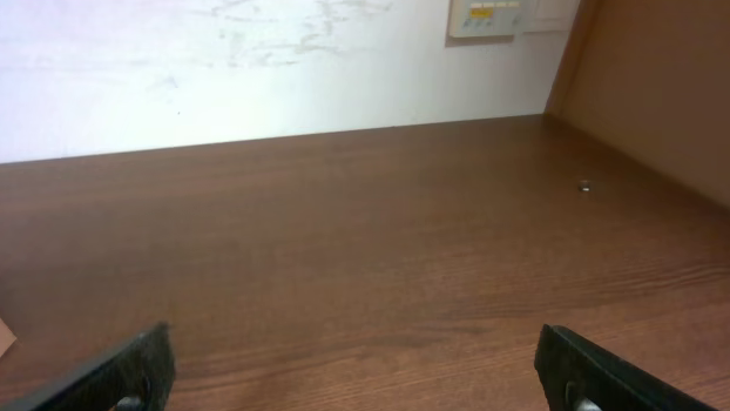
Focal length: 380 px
From the camera's viewpoint, the closer of pixel <53, 127> and the small control panel at <492, 12> is pixel <53, 127>.
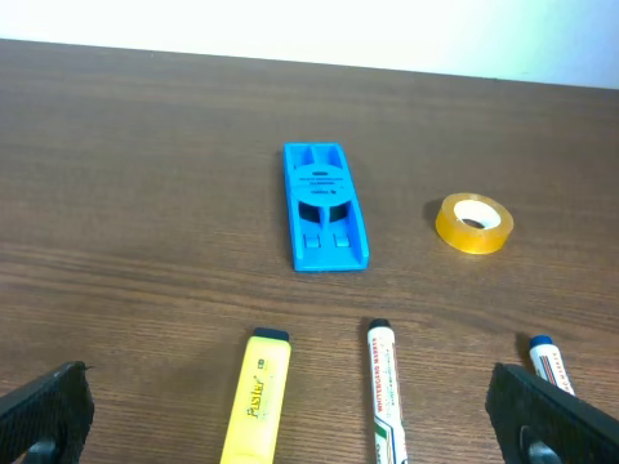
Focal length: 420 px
From the camera's viewpoint, the closer of pixel <110, 196> and the highlighter at <255, 411> is the highlighter at <255, 411>.
